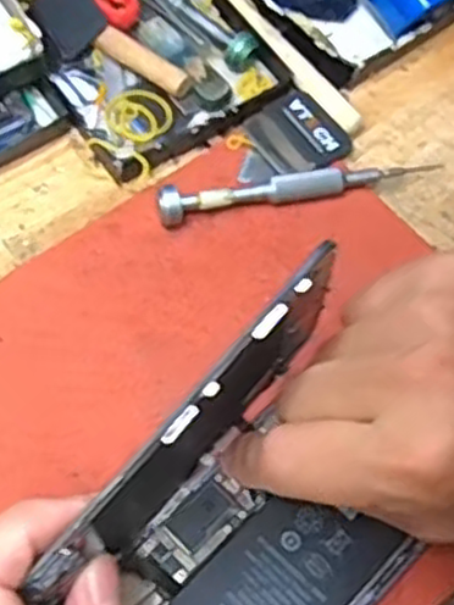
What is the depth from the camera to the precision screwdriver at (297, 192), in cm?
37.8
